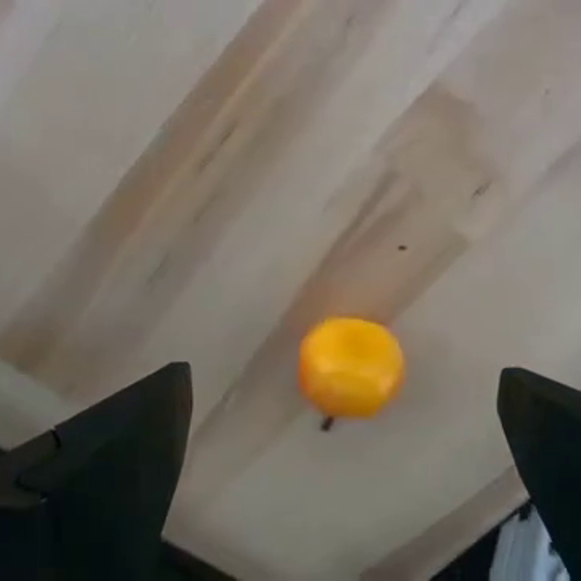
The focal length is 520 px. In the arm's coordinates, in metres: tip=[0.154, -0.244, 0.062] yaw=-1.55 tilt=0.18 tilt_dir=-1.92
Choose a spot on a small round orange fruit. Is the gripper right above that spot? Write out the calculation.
Small round orange fruit: pixel (351, 354)
Spot straight below the gripper: (301, 283)
Offset right in the picture ≈ 0.010 m
Offset up in the picture ≈ -0.013 m
Picture right, in the arm's axes = (cos(yaw), sin(yaw)) = (cos(-1.55), sin(-1.55)) = (0.021, -1.000)
Picture up, in the arm's axes = (-sin(yaw), cos(yaw)) = (1.000, 0.021)
Move = offset right × picture right + offset up × picture up = 0.010 × (0.021, -1.000) + (-0.013) × (1.000, 0.021) = (-0.013, -0.010) m
Goal = tip + move = (0.154, -0.244) + (-0.013, -0.010) = (0.141, -0.254) m
Length of the move = √((-0.013)² + (-0.010)²) = 0.016 m
Lined up (within 0.02 m)? 0.016 < 0.02, so yes
